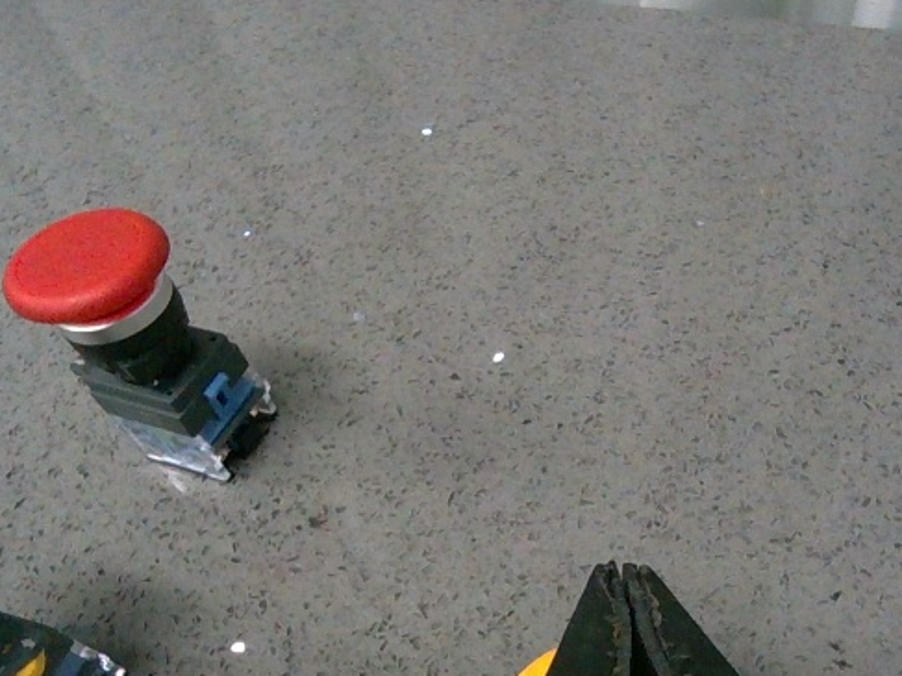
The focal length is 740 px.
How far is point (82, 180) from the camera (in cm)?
33.2
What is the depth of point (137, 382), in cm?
19.4
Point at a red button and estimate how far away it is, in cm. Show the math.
Position in the image: (93, 265)
Edges: (8, 266), (163, 266)
Size in the image = 163 − 8 = 155 px
Real size ≈ 3.6 cm
Distance = focal length × real size ÷ size in the image = 740 × 3.6 ÷ 155 = 17.2 cm
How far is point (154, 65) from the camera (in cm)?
39.2
